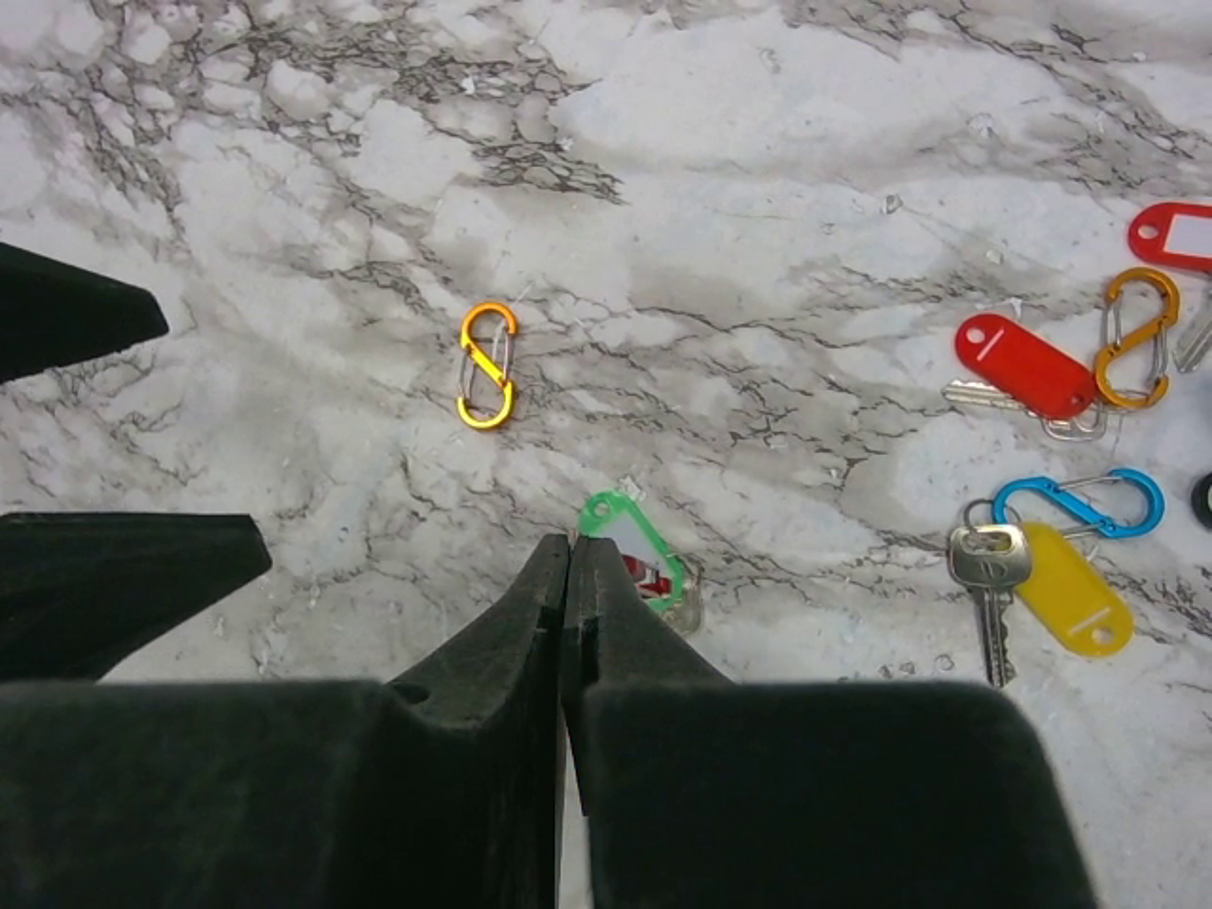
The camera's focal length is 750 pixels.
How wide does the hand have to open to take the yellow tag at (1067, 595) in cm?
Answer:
2.3 centimeters
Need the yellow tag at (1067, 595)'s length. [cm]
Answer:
3.9 centimeters
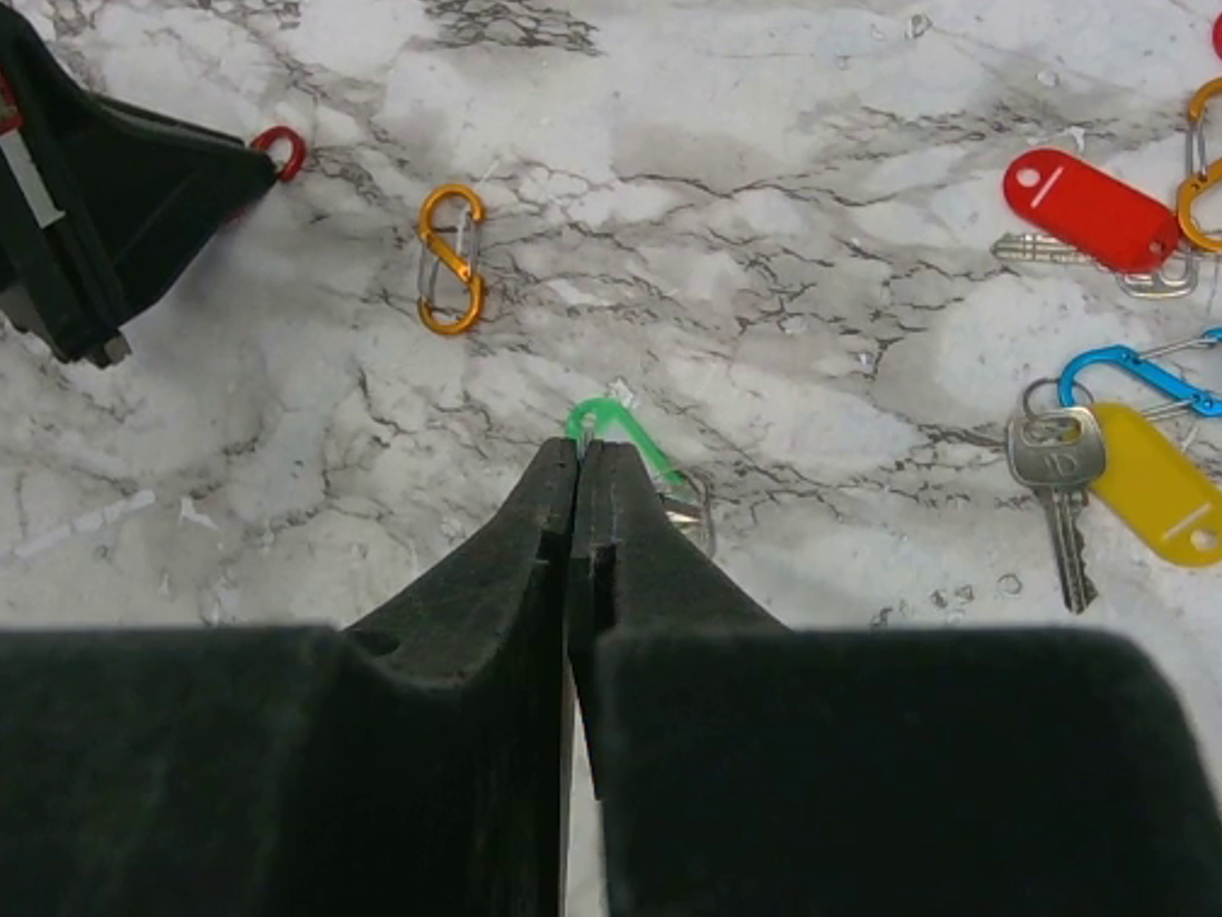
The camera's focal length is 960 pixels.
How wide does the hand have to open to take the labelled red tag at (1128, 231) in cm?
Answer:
2.1 centimeters
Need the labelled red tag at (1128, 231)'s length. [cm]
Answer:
4.8 centimeters
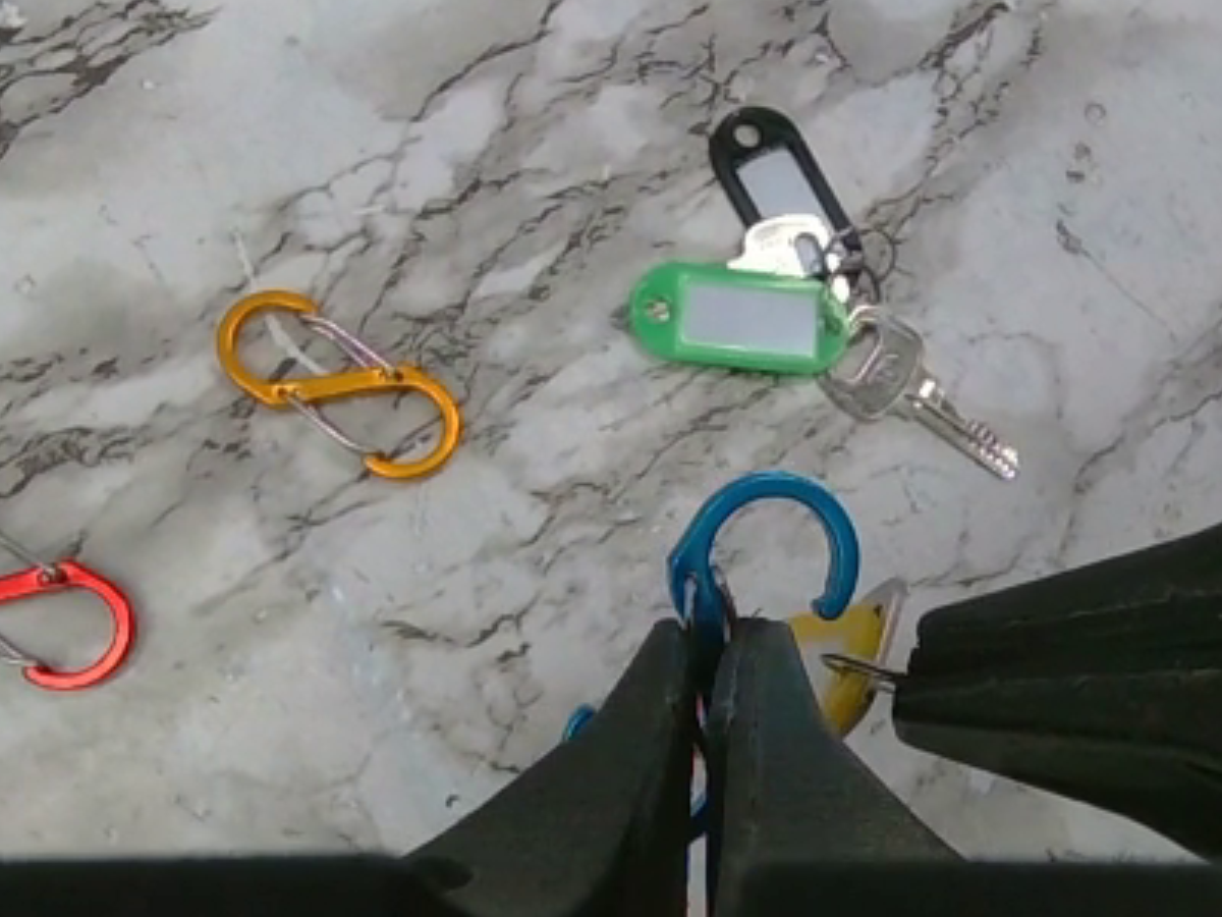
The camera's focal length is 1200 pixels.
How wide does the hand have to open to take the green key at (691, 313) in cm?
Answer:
2.1 centimeters
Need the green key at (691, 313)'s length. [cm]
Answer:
4.9 centimeters
